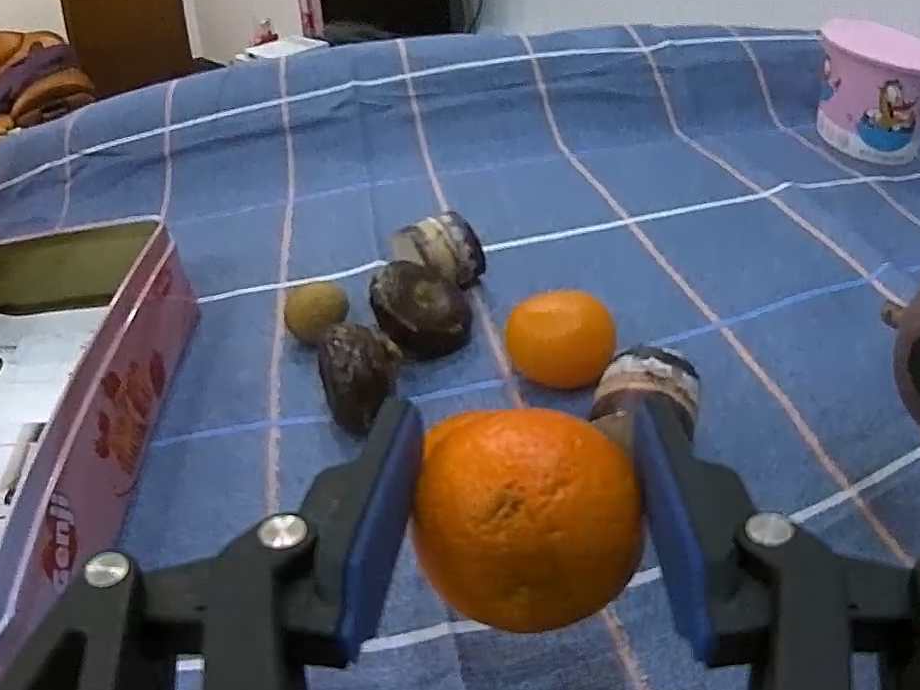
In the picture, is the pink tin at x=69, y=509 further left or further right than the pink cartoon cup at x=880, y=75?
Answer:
left
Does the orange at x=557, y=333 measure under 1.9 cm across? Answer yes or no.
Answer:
no
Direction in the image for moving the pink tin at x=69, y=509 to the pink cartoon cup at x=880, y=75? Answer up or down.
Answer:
up
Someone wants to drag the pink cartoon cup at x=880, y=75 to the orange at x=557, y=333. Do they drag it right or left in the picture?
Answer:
left
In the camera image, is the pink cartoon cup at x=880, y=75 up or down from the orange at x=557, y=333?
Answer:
up
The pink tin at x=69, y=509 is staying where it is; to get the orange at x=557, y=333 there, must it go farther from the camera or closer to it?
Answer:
closer
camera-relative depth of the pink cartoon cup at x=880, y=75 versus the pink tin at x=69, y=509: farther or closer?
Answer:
farther
